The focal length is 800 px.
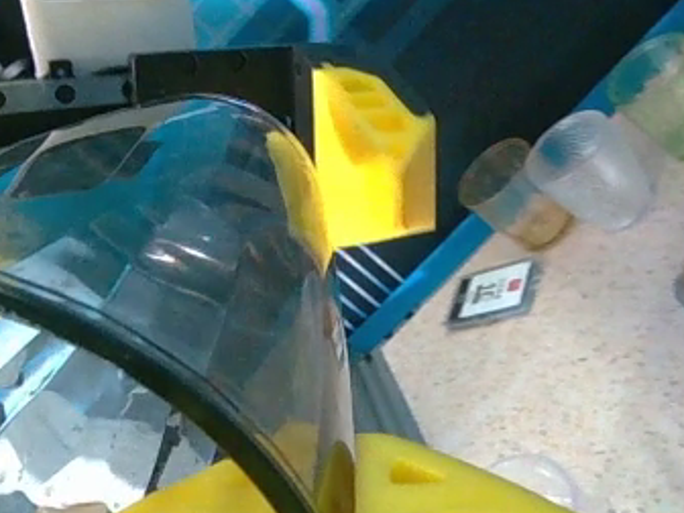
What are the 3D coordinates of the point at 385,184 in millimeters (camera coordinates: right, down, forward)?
(11, -19, 207)

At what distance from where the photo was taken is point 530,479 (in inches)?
21.34

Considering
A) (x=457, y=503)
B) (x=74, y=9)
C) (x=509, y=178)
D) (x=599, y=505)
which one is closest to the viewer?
(x=457, y=503)

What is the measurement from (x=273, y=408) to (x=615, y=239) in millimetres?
592

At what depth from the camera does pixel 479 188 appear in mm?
689

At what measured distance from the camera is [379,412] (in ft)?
2.349

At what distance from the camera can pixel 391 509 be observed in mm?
74

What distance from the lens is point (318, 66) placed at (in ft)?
0.785

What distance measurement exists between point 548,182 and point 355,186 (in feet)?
1.400

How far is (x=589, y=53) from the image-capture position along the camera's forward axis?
2.580 ft

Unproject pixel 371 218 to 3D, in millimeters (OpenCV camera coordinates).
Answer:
(8, -11, 217)

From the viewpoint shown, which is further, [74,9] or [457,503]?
[74,9]

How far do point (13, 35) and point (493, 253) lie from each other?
52.7cm

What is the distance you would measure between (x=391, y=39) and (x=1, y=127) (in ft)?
1.838

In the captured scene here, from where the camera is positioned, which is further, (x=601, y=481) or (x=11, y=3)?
(x=601, y=481)

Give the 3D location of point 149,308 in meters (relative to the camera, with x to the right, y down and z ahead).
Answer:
(-0.018, 0.005, 0.074)

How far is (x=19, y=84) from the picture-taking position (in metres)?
0.228

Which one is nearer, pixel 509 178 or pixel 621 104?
pixel 621 104

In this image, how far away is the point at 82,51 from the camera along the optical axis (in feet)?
0.791

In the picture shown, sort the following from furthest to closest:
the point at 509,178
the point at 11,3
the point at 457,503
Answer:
1. the point at 509,178
2. the point at 11,3
3. the point at 457,503

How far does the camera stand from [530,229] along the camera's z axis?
0.665 metres

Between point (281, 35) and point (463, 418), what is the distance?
1.220ft

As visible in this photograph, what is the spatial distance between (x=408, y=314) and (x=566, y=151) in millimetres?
248
